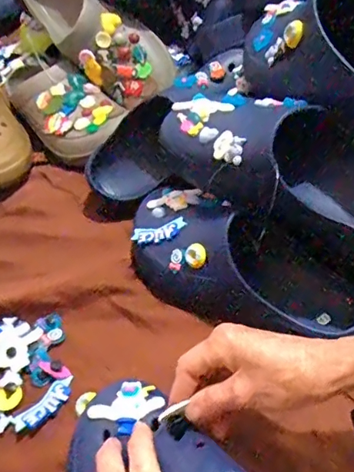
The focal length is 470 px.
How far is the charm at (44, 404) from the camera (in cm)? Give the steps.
Edge pixels: (13, 428), (72, 379)
Physical size ≈ 7.1 cm
Size in the image = √((72 - 13)² + (428 - 379)²) = 77 px
Distance from the camera = focal length · physical size / size in the image = 470 · 7.1 / 77 = 43.3 cm
